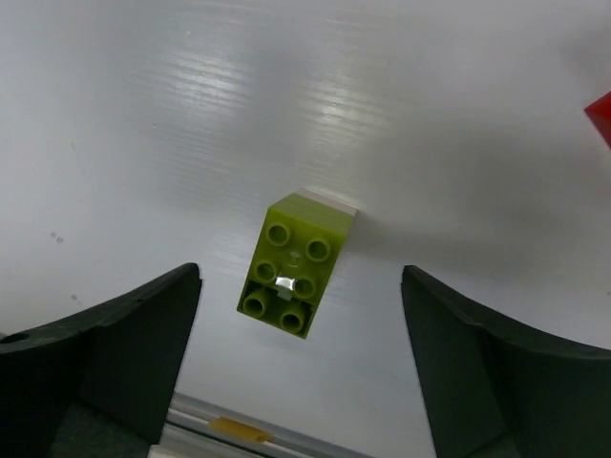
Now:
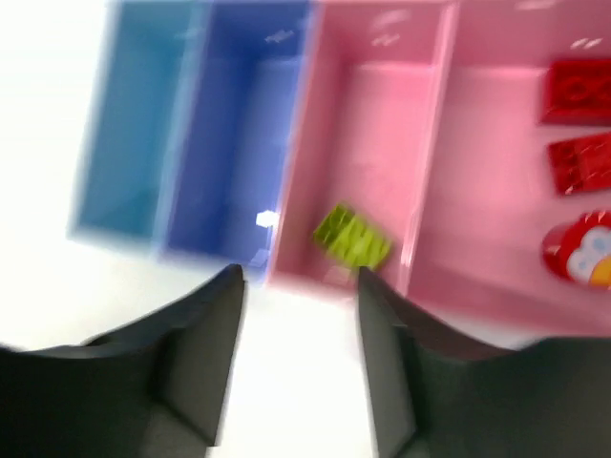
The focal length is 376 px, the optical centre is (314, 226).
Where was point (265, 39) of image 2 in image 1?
out of view
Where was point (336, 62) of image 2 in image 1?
out of view
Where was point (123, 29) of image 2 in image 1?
out of view
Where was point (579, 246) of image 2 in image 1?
out of view
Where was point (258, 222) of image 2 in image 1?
out of view
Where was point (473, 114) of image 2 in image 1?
out of view
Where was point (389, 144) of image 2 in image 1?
out of view
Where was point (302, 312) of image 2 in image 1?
out of view
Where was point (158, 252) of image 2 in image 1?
out of view
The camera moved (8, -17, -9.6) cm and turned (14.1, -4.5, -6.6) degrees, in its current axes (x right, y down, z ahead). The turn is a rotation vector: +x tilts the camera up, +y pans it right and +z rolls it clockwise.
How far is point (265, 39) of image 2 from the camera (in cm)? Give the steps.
Same point in image 1: out of view, so can't triangulate
Depth by eye: about 26.7 cm
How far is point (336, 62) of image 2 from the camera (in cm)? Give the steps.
Same point in image 1: out of view, so can't triangulate
Depth by eye: about 25.1 cm
